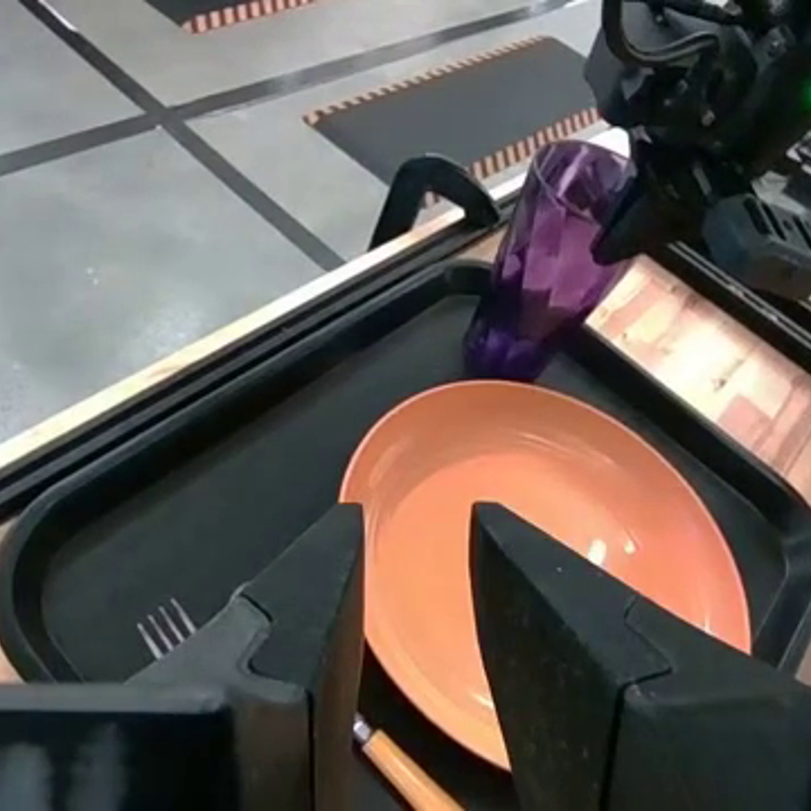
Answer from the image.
**Question:** Left/right offset of the cup with respect to the end effector, in mm? Leave out the unit. Positive means right.
**Answer:** +108

**Question:** In gripper-forward terms, how far away is the cup from the tips, in mm? Leave out the unit.
**Answer:** 353

